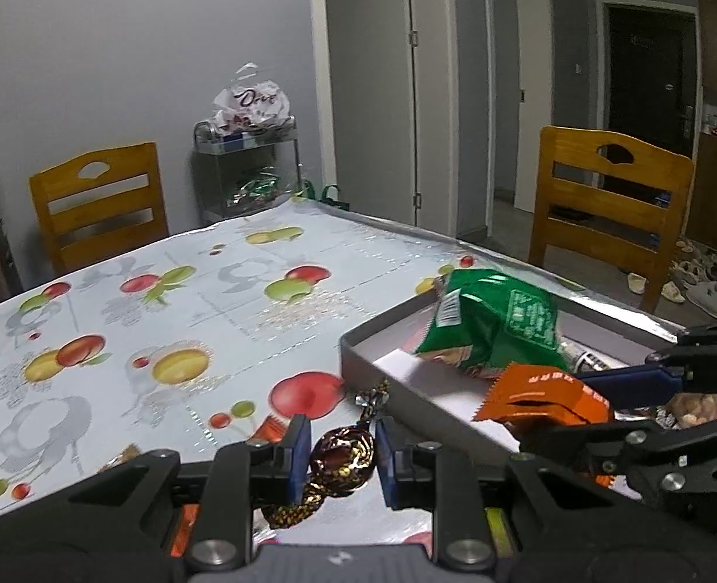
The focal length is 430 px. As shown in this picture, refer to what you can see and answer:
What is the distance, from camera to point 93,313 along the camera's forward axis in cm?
46.0

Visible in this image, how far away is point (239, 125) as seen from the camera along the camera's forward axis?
1.296m

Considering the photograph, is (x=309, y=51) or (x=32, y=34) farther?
(x=309, y=51)

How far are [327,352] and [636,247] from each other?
3.049ft

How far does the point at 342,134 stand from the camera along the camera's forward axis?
2.836 metres

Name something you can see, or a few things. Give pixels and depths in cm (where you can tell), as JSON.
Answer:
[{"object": "brown-and-gold wrapped candy", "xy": [343, 457], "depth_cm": 12.6}, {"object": "grey tray", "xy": [360, 350]}, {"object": "fruit-print tablecloth", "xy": [99, 341], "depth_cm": 40.3}]

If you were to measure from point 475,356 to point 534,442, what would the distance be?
0.163m

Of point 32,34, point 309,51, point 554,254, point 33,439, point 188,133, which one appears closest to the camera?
point 33,439

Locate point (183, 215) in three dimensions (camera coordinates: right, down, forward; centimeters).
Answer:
(-64.6, -29.0, 149.1)

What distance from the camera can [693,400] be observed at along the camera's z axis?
243 millimetres

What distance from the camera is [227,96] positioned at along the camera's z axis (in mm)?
1308

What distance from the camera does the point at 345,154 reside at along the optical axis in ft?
9.467

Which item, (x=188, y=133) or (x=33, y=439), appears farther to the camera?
(x=188, y=133)

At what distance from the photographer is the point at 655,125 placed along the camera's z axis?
2.982m

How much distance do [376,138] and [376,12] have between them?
0.841 metres

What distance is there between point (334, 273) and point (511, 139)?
3144 mm

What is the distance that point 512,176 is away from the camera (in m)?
3.311

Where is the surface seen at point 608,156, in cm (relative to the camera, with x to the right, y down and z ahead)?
(66.2, -36.6, 96.3)
